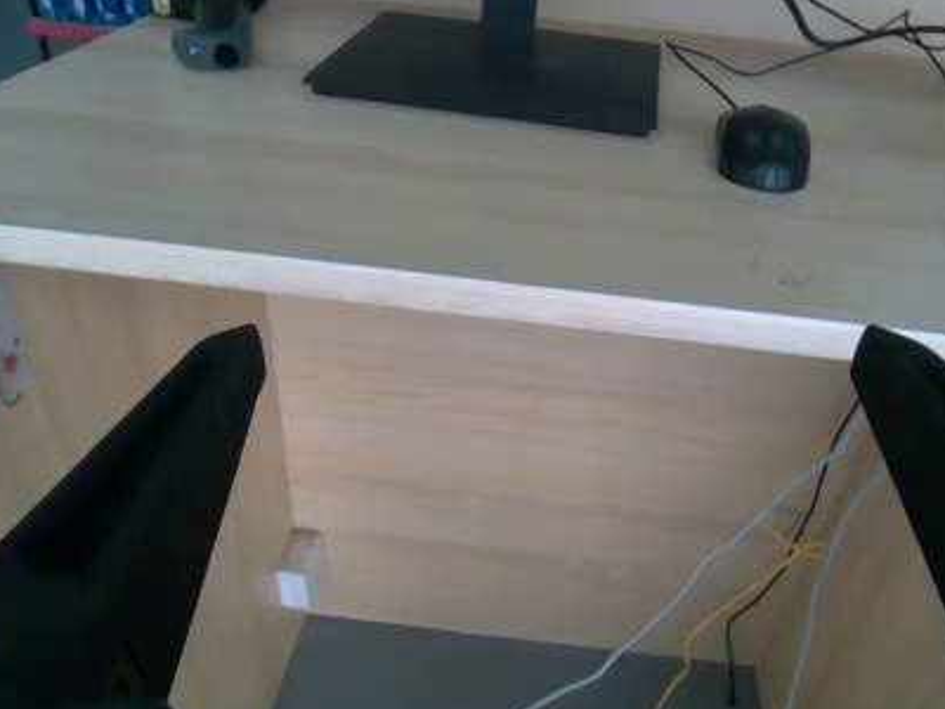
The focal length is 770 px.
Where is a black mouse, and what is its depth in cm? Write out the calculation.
Position in the image: (761, 133)
Endpoints: (719, 150), (809, 150)
Size in the image = 809 - 719 = 90 px
Physical size ≈ 4.9 cm
Depth = focal length × physical size / size in the image = 770 × 4.9 / 90 = 41.9 cm
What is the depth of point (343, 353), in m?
0.907
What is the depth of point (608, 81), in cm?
52.1
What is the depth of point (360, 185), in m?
0.377
